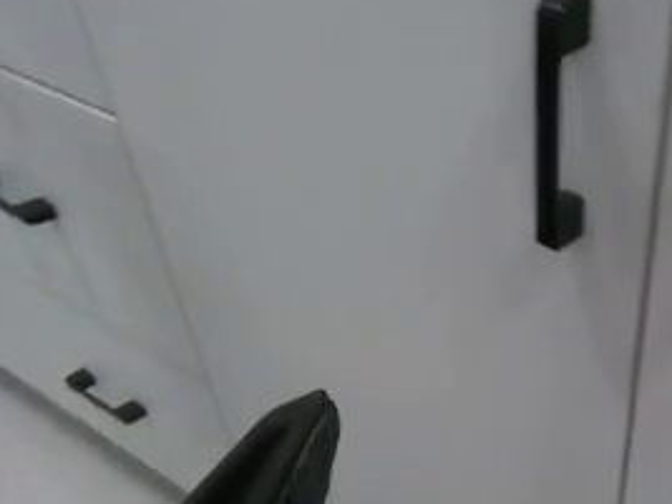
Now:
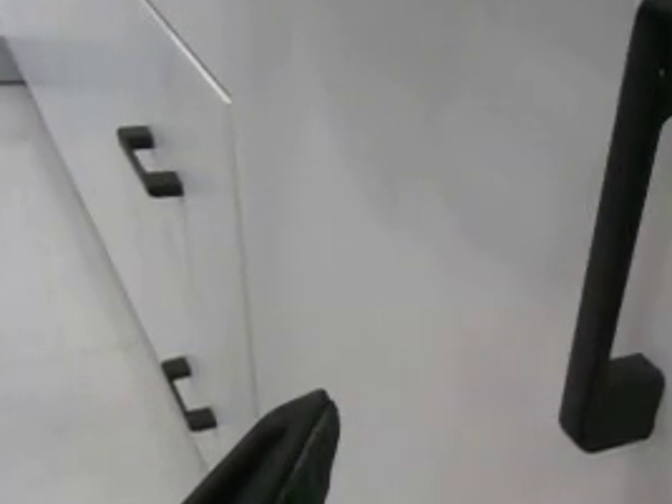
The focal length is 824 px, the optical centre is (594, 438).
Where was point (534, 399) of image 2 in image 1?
[496, 247]
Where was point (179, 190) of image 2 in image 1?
[53, 213]
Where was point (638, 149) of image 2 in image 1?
[552, 86]
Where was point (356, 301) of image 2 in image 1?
[312, 239]
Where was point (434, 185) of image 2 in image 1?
[377, 136]
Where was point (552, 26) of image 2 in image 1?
[455, 24]
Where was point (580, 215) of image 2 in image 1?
[504, 127]
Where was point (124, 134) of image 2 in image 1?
out of view
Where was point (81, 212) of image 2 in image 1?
out of view
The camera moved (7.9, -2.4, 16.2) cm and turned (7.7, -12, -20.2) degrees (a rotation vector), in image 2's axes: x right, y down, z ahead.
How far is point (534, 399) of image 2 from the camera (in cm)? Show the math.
Same point in image 1: (496, 247)
Lens distortion: small
Corrected for the turn = (496, 247) rotated by (-7.7, 12, 20.2) degrees = (718, 367)
Shift in x = 718 - 534 = 184 px
Pixels from centre = 718 - 594 = 124 px
Depth = (focal length * move right - pixels from centre * move ahead) / shift = (824 * 7.9 - 124 * 16.2) / 184 = (6509.6 - 2008.8) / 184 = 4500.8 / 184 = 24.5 cm
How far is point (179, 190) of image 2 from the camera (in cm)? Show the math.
Same point in image 1: (53, 213)
Lens distortion: small
Corrected for the turn = (53, 213) rotated by (-7.7, 12, 20.2) degrees = (360, 220)
Shift in x = 360 - 179 = 181 px
Pixels from centre = 360 - 594 = -234 px
Depth = (focal length * move right - pixels from centre * move ahead) / shift = (824 * 7.9 - (-234) * 16.2) / 181 = (6509.6 - (-3790.8)) / 181 = 10300.4 / 181 = 56.9 cm
